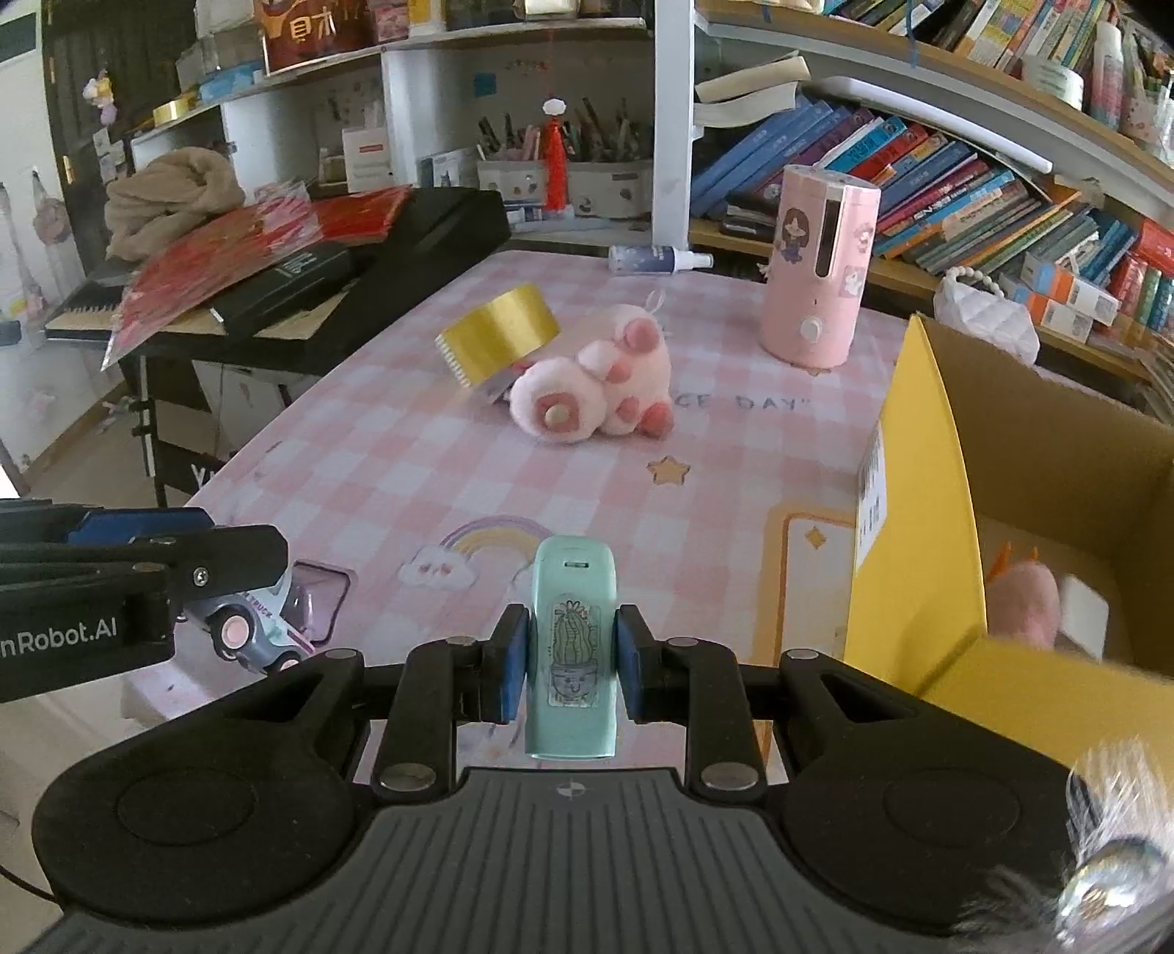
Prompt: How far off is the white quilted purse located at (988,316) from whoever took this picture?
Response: ~43.6 centimeters

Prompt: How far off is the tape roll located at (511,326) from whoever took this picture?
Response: ~33.6 centimeters

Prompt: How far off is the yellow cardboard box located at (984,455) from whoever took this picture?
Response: ~26.9 centimeters

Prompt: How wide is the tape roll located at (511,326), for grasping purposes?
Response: ~4.3 centimeters

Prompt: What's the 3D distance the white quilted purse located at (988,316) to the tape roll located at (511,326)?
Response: ~50.1 centimeters

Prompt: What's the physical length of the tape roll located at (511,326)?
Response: ~7.6 centimeters

